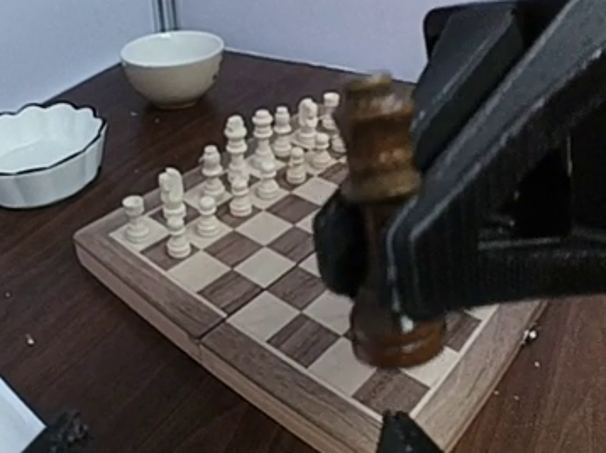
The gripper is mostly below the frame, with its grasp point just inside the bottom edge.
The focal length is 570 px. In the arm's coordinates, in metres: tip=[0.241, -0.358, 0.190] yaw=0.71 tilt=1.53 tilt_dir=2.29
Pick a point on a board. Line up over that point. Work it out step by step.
Board: at (264, 269)
Spot straight below the gripper: below the image
Gap right in the image: about 0.008 m
Gap up in the image: about 0.224 m
Image right, in the arm's axes = (cos(yaw), sin(yaw)) = (cos(0.71), sin(0.71)) = (0.758, 0.652)
Image up, in the arm's axes = (-sin(yaw), cos(yaw)) = (-0.652, 0.758)
Move = gap right * image right + gap up * image up = 0.008 * (0.758, 0.652) + 0.224 * (-0.652, 0.758) = (-0.140, 0.175) m
New position = tip + move = (0.241, -0.358) + (-0.140, 0.175) = (0.101, -0.183) m
Distance to move = sqrt((-0.140)^2 + 0.175^2) = 0.224 m
Lined up before moving (within 0.02 m)? 0.224 >= 0.02, so no
